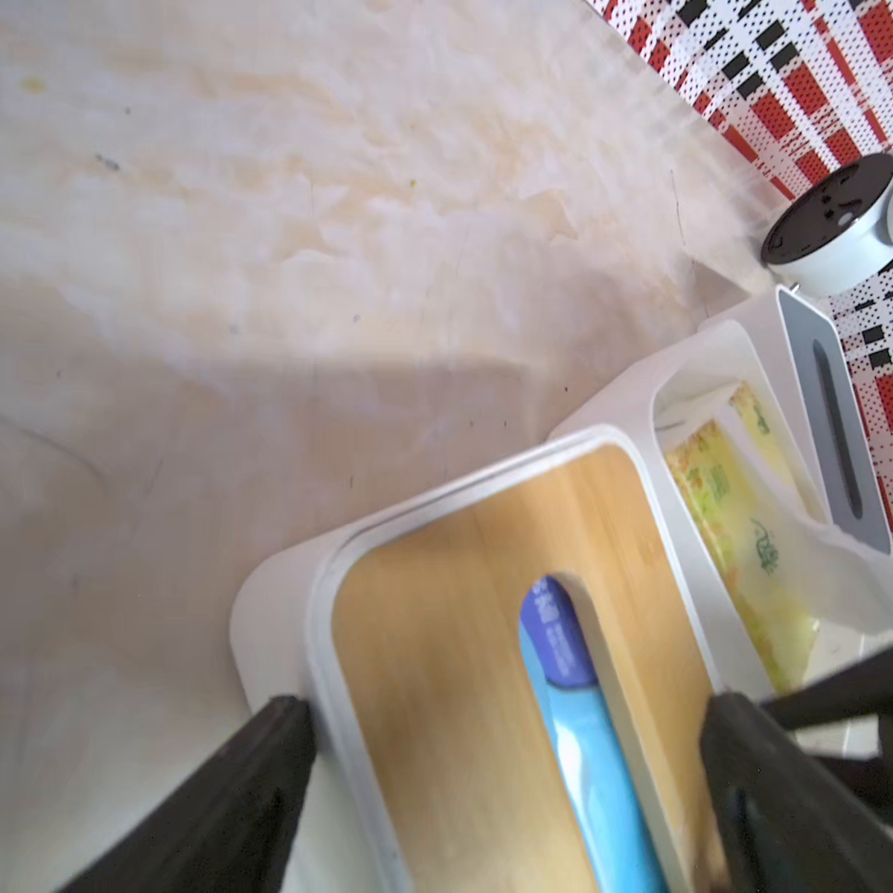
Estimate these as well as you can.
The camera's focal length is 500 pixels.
Compared with the grey lid at (818, 402), the yellow-green pack at (742, 525) is, in distance from the camera, closer.
For the grey lid at (818, 402) to line up with the gripper, a person would need to move it in this view to the left.
To line up with the yellow-green pack at (742, 525), the gripper should sidestep right.
